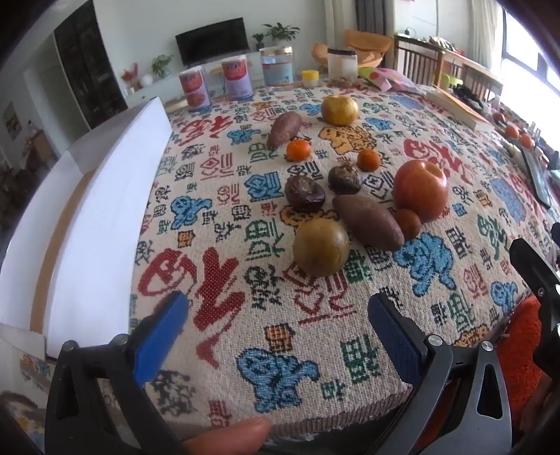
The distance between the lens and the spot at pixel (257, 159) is 0.301 metres.
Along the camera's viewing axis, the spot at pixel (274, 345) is 0.155 metres out.
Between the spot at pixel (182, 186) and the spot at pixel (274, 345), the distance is 0.245 metres.
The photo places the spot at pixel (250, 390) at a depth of 0.134 metres.
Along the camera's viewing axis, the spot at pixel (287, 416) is 0.118 metres out.
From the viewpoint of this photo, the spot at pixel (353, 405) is 0.116 metres away.
